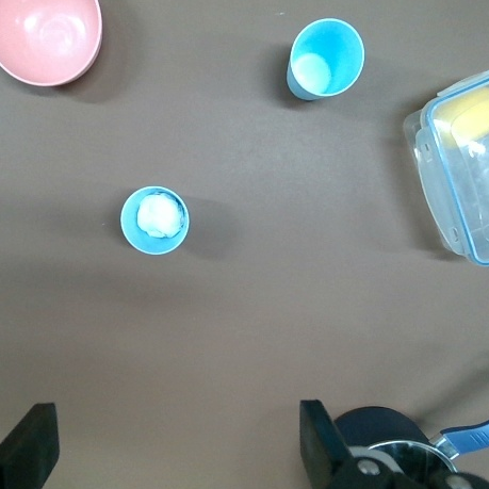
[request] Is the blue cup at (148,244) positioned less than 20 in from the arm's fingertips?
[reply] Yes.
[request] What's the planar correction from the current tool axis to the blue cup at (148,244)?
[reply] Left: 2.3 in, up: 1.3 in.
